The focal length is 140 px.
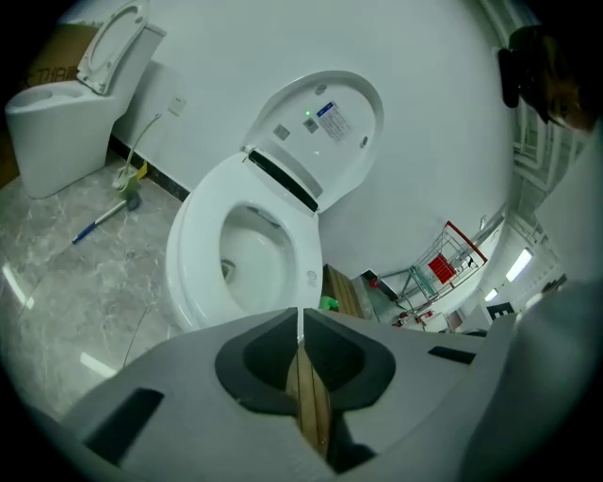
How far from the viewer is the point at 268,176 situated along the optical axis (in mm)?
405

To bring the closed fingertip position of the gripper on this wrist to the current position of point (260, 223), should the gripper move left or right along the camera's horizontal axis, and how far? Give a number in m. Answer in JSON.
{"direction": "left", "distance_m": 0.152}

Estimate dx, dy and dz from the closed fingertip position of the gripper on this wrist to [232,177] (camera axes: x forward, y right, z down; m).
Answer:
(0.220, -0.186, -0.213)

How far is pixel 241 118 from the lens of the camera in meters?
0.45

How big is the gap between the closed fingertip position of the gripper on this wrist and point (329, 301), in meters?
0.52

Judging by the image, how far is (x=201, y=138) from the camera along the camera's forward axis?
0.48 metres

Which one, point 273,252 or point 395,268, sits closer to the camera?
point 273,252

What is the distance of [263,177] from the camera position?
1.311ft

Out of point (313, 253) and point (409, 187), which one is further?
point (409, 187)

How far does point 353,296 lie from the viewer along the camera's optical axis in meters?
1.02

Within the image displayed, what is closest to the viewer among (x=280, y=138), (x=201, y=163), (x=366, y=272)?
(x=280, y=138)

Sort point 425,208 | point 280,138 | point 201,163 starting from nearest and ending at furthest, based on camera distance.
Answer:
point 280,138, point 201,163, point 425,208

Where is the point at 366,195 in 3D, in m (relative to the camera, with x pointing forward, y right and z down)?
(0.716, 0.358, -0.238)

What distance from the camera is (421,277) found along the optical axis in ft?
3.37

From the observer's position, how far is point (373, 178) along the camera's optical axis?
2.156 feet

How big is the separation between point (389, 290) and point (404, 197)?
1.11m

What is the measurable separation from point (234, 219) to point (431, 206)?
117.6cm

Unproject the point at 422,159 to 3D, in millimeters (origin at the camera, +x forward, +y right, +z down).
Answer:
(582, 671, -440)

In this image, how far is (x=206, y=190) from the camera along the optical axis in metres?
0.26

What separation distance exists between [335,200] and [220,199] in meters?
0.41

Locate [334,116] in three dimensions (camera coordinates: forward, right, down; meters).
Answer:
(0.421, 0.125, -0.454)

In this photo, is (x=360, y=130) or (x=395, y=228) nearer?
(x=360, y=130)

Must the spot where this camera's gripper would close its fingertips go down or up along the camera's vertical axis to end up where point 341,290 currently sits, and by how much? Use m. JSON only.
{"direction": "down", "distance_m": 0.308}

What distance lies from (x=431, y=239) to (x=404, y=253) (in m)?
0.28

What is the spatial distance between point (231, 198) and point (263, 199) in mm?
108

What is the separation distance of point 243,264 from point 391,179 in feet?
2.72

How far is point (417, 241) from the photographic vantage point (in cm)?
94.8
